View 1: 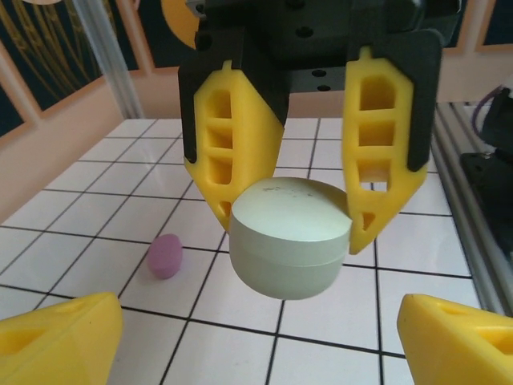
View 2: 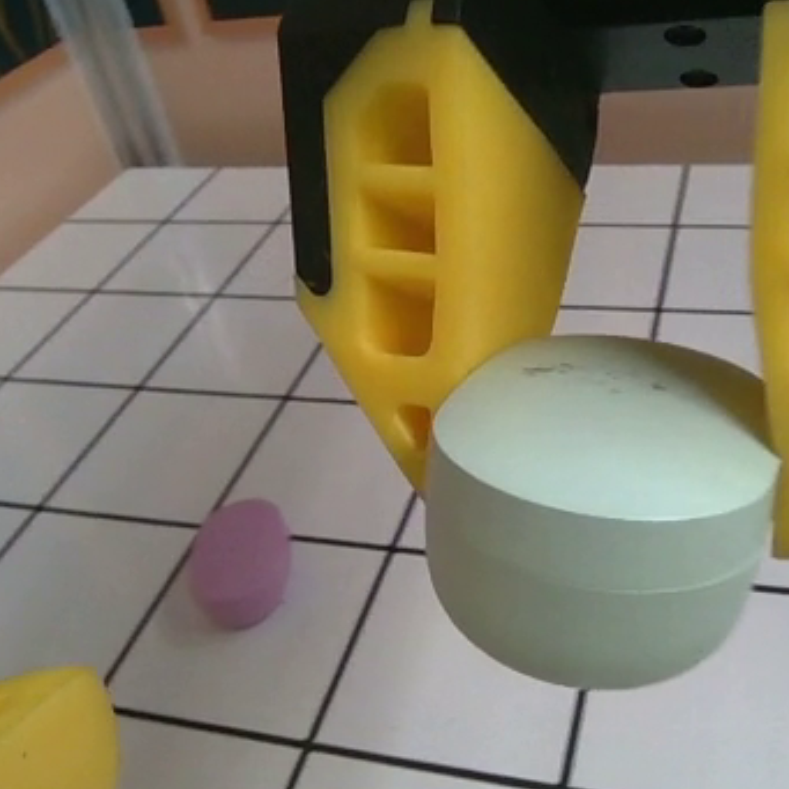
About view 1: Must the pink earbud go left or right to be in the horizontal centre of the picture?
Right.
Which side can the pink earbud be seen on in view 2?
Left.
